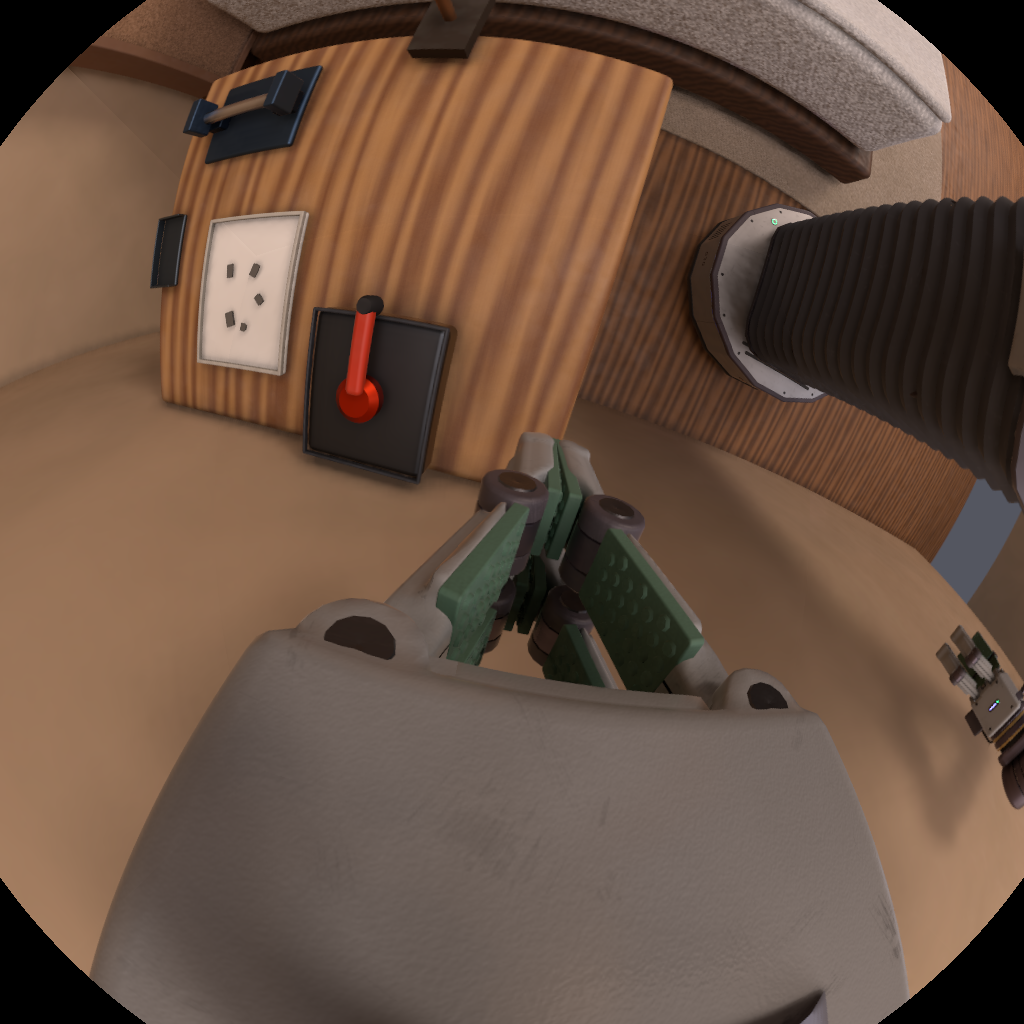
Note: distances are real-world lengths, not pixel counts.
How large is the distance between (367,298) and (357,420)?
5.11 inches

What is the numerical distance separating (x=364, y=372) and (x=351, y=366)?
0.015 metres

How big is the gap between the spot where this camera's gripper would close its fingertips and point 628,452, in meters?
0.733

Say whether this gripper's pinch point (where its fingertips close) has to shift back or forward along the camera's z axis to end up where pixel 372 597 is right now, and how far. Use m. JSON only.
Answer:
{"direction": "forward", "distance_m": 0.153}

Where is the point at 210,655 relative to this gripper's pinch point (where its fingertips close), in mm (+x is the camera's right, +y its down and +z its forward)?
(-212, 94, 57)

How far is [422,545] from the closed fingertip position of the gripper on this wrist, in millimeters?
247

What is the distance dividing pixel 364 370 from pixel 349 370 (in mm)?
16

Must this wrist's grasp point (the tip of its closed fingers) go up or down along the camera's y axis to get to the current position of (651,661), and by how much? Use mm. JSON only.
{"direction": "down", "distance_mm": 24}

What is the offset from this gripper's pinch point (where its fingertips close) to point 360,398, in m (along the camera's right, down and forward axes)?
(-0.164, -0.119, 0.228)

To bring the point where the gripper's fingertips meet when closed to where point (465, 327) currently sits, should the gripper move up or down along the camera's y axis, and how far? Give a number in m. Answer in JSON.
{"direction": "up", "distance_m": 0.210}

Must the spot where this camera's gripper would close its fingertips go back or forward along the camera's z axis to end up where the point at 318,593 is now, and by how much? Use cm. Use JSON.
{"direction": "forward", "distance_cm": 13.8}

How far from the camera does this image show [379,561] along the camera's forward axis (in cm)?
31.9

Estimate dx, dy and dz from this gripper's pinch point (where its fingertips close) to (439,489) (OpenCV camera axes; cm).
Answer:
(-9.6, -3.0, 32.4)

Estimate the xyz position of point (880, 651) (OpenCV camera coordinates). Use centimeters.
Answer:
(60.6, 23.0, 38.2)

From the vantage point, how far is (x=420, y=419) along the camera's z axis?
0.397 meters

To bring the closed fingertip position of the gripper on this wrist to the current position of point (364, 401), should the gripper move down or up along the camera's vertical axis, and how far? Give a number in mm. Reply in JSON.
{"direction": "up", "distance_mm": 116}

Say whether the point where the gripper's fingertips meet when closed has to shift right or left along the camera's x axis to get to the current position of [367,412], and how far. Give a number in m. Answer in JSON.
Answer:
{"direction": "left", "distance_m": 0.158}

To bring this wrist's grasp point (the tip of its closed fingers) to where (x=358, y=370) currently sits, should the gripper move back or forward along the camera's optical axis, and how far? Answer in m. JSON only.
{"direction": "forward", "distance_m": 0.206}

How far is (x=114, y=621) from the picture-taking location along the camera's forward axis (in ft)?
0.533

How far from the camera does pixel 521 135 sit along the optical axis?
0.878 feet
